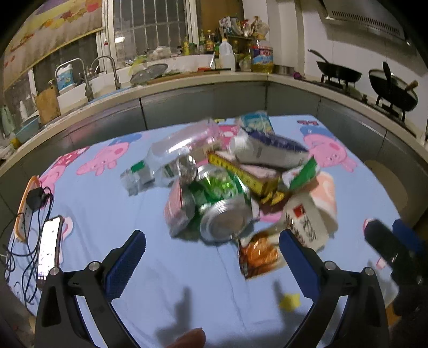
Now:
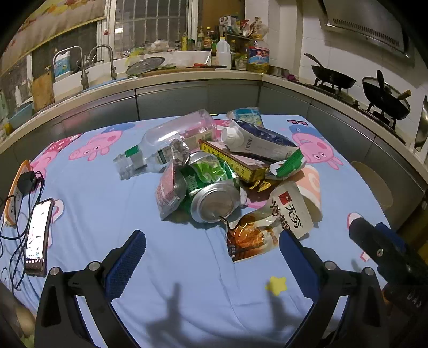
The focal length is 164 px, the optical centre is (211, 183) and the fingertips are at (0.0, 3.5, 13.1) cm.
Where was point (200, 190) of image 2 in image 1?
[209, 208]
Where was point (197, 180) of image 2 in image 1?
[206, 195]
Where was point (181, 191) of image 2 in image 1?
[190, 209]
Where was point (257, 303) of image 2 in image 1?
[270, 321]
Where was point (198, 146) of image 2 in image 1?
[206, 157]
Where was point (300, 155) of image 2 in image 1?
[314, 163]
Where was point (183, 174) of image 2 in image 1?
[191, 190]
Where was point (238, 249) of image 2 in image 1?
[251, 267]
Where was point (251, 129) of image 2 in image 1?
[261, 137]
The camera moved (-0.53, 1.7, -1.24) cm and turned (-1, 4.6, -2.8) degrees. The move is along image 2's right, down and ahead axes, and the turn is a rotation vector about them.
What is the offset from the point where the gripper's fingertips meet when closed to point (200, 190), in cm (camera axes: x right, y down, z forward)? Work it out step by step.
Match in image 1: (209, 208)
Lens distortion: small
Without the rotation = (209, 208) rotated by (1, -4.6, 2.8) degrees = (195, 205)
Parallax in y = 205 − 190 = 15 px
Pixels from centre = 205 − 183 = 22 px
Depth = (focal length × move down − pixels from centre × move ahead) / parallax = (164 × 1.7 − 22 × (-1.24)) / 15 = (278.8 − (-27.28)) / 15 = 306.08 / 15 = 20.4 cm
Right of the camera = (x − centre x) × depth / focal length = (200 − 211) × 20.4 / 164 = -1.4 cm
Down from the camera = (y − centre y) × depth / focal length = (190 − 183) × 20.4 / 164 = 0.9 cm
From the fingertips = (right, down, depth) − fingertips = (-1.4, 0.9, 20.4) − (0.0, 3.5, 13.1) = (-1.4, -2.6, 7.3) cm
Between the fingers? no
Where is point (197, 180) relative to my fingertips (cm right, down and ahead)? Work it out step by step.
Match in image 1: (206, 195)
Lens distortion: small
Without the rotation = (206, 195) rotated by (1, -4.6, 2.8) degrees = (192, 192)
Parallax in y = 192 − 180 = 12 px
Pixels from centre = 192 − 183 = 9 px
Depth = (focal length × move down − pixels from centre × move ahead) / parallax = (164 × 1.7 − 9 × (-1.24)) / 12 = (278.8 − (-11.16)) / 12 = 289.96 / 12 = 24.2 cm
Right of the camera = (x − centre x) × depth / focal length = (197 − 211) × 24.2 / 164 = -2.1 cm
Down from the camera = (y − centre y) × depth / focal length = (180 − 183) × 24.2 / 164 = -0.4 cm
From the fingertips = (right, down, depth) − fingertips = (-2.1, -0.4, 24.2) − (0.0, 3.5, 13.1) = (-2.1, -3.9, 11.1) cm
Between the fingers? no
